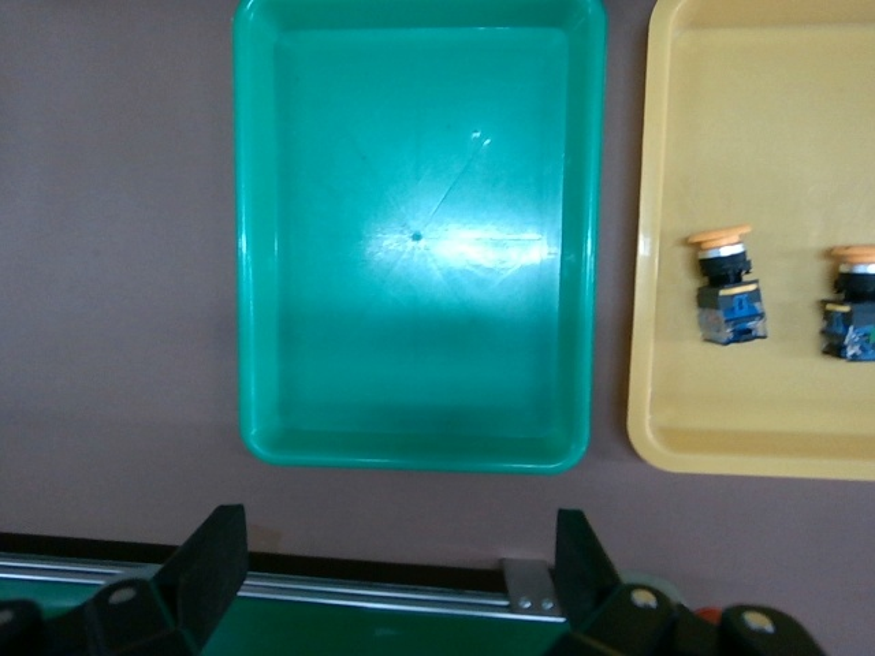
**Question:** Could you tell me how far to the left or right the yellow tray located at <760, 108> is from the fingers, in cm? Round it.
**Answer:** 24 cm right.

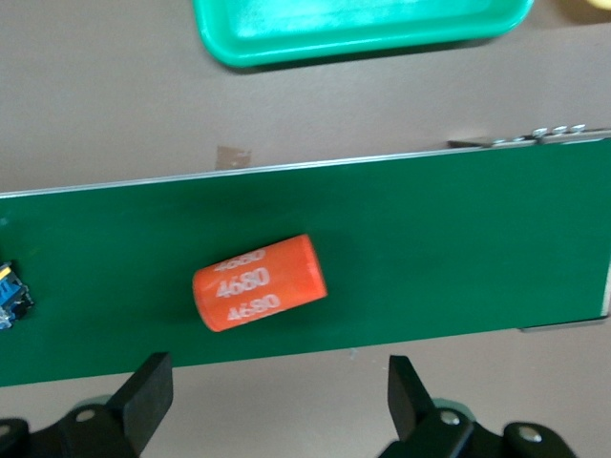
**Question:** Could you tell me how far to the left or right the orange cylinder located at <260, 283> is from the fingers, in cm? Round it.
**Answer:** 2 cm left.

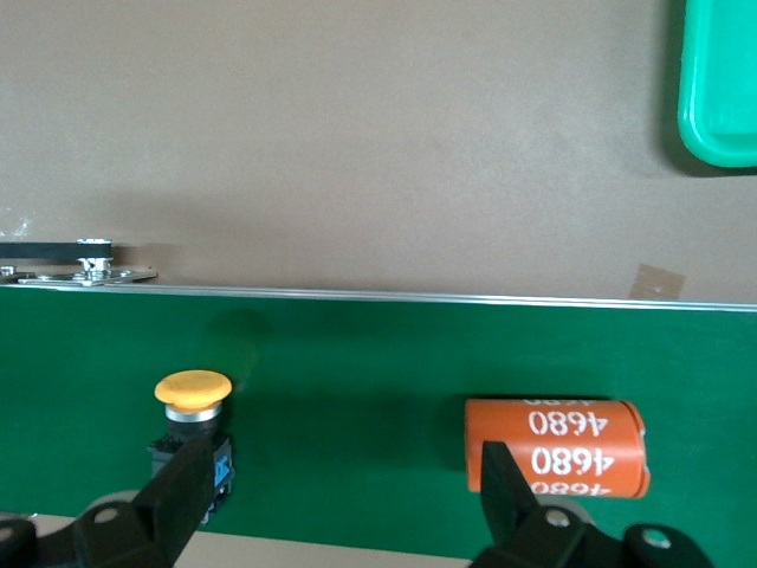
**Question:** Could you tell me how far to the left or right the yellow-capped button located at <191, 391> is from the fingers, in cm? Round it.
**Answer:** 9 cm left.

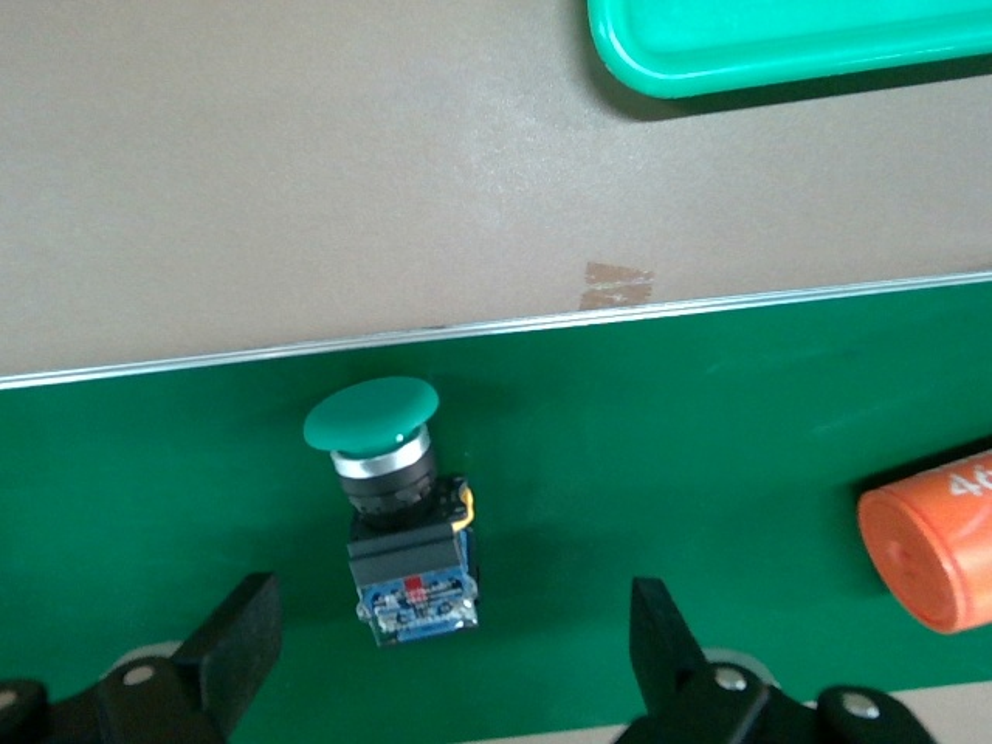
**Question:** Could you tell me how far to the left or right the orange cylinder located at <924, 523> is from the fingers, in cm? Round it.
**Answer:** 14 cm right.

